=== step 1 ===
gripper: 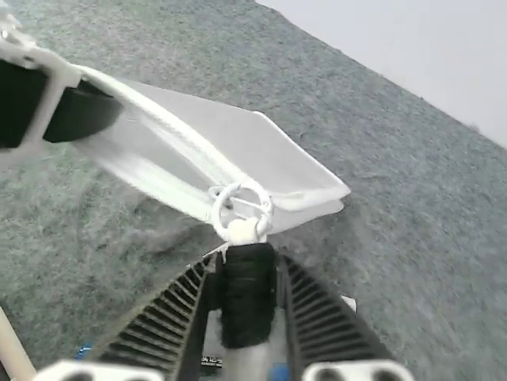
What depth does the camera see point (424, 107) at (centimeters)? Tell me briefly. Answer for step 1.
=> Approximately 47.4 cm.
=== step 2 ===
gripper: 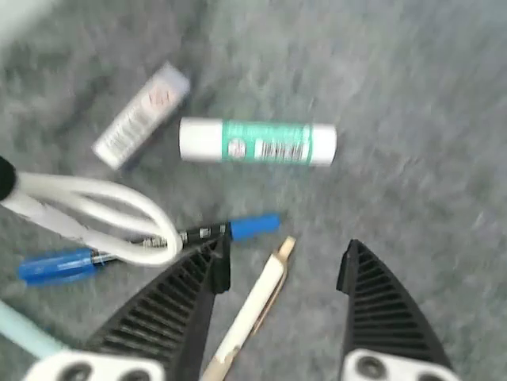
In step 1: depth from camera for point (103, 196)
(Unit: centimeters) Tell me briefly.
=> 28.3 cm.
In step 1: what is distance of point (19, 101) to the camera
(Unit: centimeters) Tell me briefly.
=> It's roughly 12.4 cm from the lens.
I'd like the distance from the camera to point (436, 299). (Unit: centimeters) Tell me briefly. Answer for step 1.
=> 30.7 cm or so.
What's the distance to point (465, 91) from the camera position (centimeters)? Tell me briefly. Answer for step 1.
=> I'd say 45.2 cm.
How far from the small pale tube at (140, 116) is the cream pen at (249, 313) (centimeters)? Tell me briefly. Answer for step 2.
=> About 12.2 cm.
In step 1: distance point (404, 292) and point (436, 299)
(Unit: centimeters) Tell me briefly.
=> roughly 3.1 cm
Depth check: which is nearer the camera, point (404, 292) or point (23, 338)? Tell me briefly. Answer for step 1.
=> The closer one is point (23, 338).
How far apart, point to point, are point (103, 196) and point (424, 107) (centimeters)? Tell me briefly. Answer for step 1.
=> About 40.6 cm apart.
